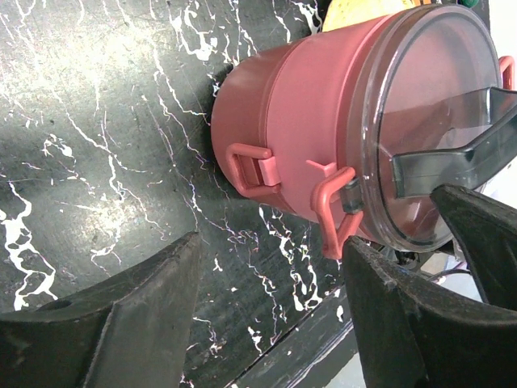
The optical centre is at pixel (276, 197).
Input: What is the position of the lid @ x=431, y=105 relative to the gripper's fingertip point, as x, y, z in m with camera axes x right, y down, z forward?
Output: [0.090, -0.069, 0.046]
Input: Write the position of the dark handle relative to the camera as x, y, z, in m, using the axes x right, y down, z forward.
Output: [0.088, -0.015, 0.162]
